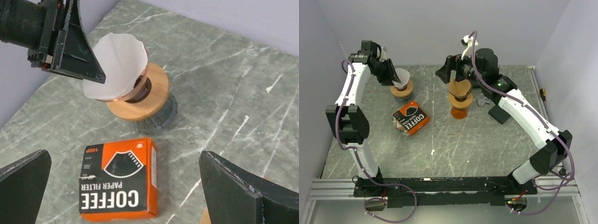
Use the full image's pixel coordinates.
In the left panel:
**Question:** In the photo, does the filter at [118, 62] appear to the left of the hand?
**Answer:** yes

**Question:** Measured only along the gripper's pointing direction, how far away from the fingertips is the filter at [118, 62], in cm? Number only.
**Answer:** 25.6

